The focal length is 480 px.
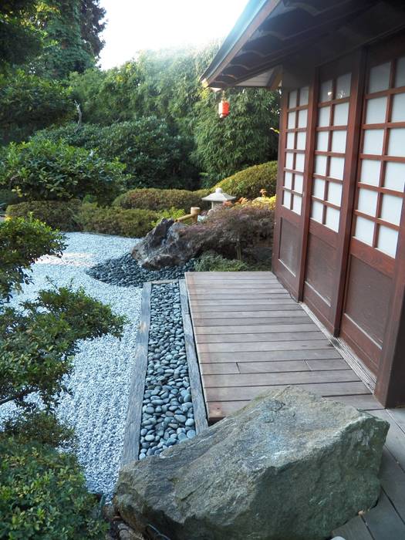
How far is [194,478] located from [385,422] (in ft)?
2.82

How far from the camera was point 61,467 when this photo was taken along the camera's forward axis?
1.61m

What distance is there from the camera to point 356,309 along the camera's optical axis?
3203mm

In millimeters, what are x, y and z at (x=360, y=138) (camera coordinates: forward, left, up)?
(3127, -1039, 864)

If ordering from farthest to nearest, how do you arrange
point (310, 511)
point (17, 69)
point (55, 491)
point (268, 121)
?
point (268, 121) → point (17, 69) → point (310, 511) → point (55, 491)

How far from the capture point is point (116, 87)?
1469cm

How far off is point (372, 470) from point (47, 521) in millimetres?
1293

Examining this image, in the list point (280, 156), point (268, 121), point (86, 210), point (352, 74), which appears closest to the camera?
point (352, 74)

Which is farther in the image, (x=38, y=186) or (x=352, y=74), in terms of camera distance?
(x=352, y=74)

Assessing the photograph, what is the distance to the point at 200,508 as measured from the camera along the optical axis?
179 centimetres

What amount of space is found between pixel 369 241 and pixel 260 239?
12.2ft

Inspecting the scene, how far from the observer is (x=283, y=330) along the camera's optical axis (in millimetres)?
3756

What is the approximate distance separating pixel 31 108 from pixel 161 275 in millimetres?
4424

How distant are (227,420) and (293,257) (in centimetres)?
265

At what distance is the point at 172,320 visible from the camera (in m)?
4.48

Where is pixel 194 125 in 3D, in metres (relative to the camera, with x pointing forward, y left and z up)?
(13.27, 0.22, 4.03)

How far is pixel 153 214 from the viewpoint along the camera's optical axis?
9258 mm

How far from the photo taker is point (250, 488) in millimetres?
1740

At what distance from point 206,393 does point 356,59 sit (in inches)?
91.4

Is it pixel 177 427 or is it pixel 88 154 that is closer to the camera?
pixel 88 154

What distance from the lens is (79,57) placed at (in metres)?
16.7

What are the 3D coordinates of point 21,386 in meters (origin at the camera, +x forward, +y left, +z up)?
(1.57, 0.60, -0.39)
